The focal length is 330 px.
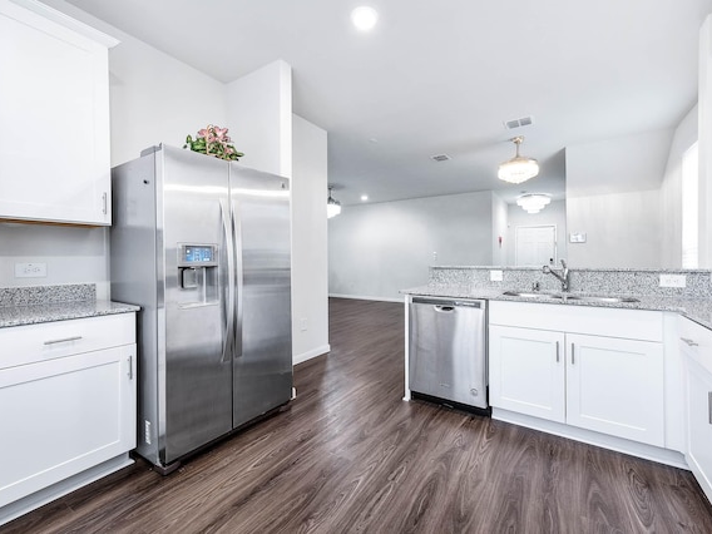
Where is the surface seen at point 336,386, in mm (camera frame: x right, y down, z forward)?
(-172, 1099, 3055)

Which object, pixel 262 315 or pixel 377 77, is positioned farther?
pixel 377 77

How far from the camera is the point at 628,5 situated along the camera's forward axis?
2.00 m

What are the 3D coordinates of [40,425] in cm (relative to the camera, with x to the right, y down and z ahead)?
(-145, 73, 159)

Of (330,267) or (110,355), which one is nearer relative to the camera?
(110,355)

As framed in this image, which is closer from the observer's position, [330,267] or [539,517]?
[539,517]

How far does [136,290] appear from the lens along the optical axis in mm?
1997

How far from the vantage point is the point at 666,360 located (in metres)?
1.78

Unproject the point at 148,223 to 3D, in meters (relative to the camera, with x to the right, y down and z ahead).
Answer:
(-1.16, -0.24, 1.90)

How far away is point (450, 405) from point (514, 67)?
2.77 meters

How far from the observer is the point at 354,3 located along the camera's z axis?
2025 mm

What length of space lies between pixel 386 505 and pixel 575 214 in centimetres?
453

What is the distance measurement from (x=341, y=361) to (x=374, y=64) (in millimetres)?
2940

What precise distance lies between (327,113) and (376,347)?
287 cm

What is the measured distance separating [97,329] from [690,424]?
10.1 feet

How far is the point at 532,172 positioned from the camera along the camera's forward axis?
3.75 meters

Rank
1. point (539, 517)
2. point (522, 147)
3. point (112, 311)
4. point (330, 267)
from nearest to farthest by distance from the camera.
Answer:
point (539, 517) < point (112, 311) < point (522, 147) < point (330, 267)

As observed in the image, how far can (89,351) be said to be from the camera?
1.74 m

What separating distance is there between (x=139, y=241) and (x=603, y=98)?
411 centimetres

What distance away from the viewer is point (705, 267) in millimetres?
2050

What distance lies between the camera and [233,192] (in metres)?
2.17

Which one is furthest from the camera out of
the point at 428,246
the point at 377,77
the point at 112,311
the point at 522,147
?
the point at 428,246

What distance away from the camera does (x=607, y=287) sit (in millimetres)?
2361
